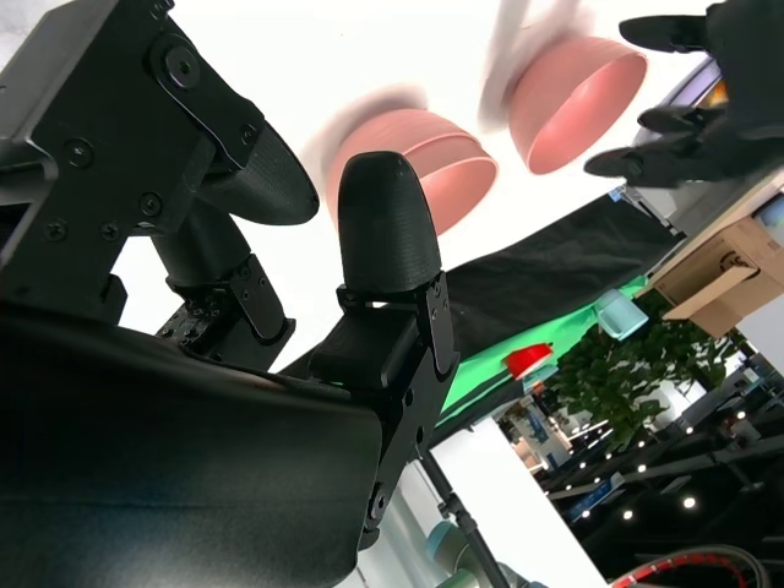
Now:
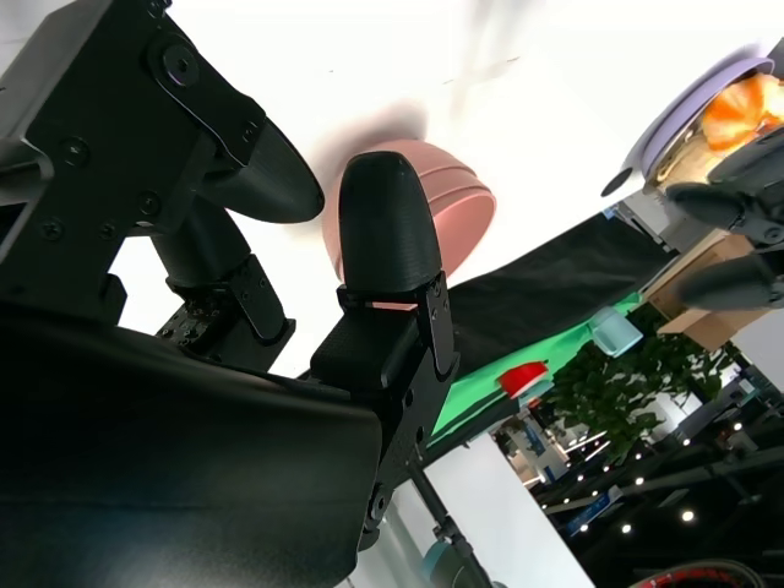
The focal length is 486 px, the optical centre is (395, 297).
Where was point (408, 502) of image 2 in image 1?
[412, 482]
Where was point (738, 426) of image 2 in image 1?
[741, 415]
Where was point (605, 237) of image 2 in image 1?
[612, 219]
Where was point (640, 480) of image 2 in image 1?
[642, 467]
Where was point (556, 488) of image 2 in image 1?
[559, 474]
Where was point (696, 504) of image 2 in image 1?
[698, 491]
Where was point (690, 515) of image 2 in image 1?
[691, 501]
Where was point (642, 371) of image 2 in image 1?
[646, 359]
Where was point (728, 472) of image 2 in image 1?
[730, 459]
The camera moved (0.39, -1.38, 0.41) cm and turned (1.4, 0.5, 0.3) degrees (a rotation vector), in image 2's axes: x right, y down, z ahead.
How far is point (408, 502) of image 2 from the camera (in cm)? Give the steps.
In image 1: (412, 482)
Lens distortion: small
Without the rotation = (412, 482) rotated by (-1.4, -0.5, -0.3) degrees = (409, 496)
Parallax in y = 496 - 502 = -6 px, too small to triangulate
Depth by eye ≈ 201.6 cm
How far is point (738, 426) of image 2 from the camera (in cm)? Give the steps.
In image 1: (741, 415)
Lens distortion: small
Without the rotation = (741, 415) rotated by (-1.4, -0.5, -0.3) degrees = (737, 425)
Parallax in x = 737 - 738 = -1 px, too small to triangulate
Depth by eye ≈ 510.7 cm
